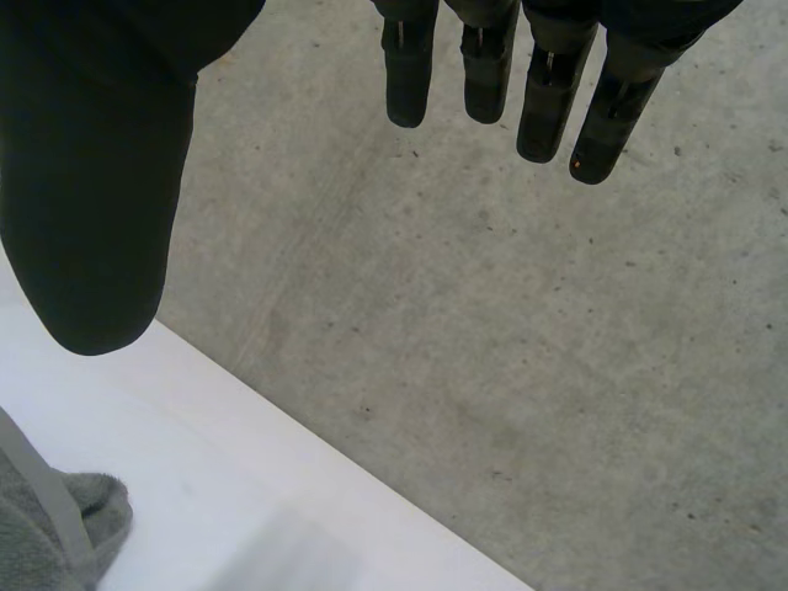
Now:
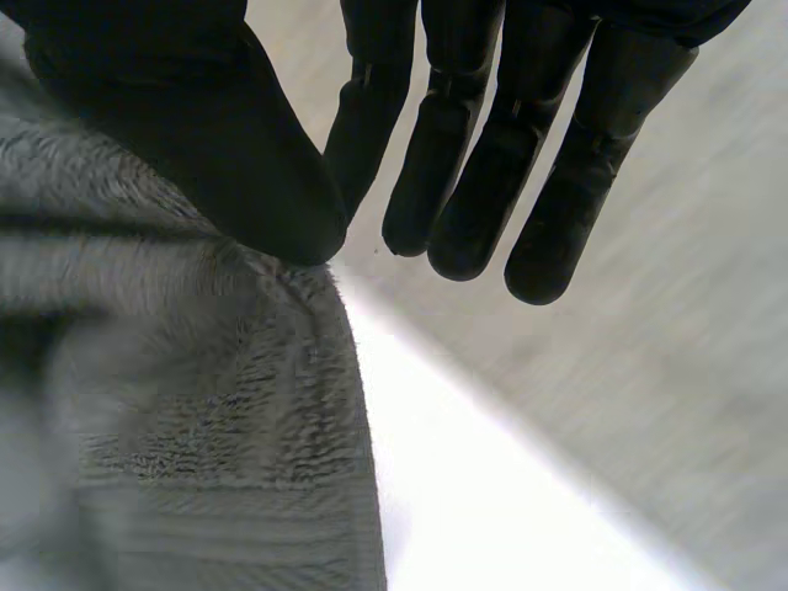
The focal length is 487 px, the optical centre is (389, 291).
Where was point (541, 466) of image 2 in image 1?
[388, 489]
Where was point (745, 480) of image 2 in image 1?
[518, 480]
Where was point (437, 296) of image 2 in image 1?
[301, 369]
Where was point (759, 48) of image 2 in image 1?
[501, 190]
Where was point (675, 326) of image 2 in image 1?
[468, 381]
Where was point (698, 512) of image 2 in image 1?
[493, 506]
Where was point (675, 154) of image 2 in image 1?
[457, 261]
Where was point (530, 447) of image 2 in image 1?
[380, 476]
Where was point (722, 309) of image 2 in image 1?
[495, 367]
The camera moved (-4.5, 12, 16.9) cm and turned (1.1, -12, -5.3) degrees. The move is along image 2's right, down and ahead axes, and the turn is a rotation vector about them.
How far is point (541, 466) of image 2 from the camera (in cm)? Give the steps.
Match in image 1: (388, 489)
Lens distortion: small
Without the rotation = (388, 489) rotated by (-1.1, 12, 5.3) degrees = (472, 507)
Shift in x = 472 − 541 = -69 px
Pixels from centre = 472 − 389 = 83 px
Depth = (focal length × move right − pixels from centre × move ahead) ÷ shift = (487 × (-4.5) − 83 × 16.9) ÷ (-69) = (-2191.5 − 1402.7) ÷ (-69) = -3594.2 ÷ (-69) = 52.1 cm
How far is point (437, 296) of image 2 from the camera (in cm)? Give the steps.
Match in image 1: (301, 369)
Lens distortion: small
Without the rotation = (301, 369) rotated by (-1.1, 12, 5.3) degrees = (397, 374)
Shift in y = 374 − 296 = 78 px
Pixels from centre = 374 − 291 = 83 px
Depth = (focal length × move down − pixels from centre × move ahead) ÷ shift = (487 × 12 − 83 × 16.9) ÷ 78 = (5844 − 1402.7) ÷ 78 = 4441.3 ÷ 78 = 56.9 cm
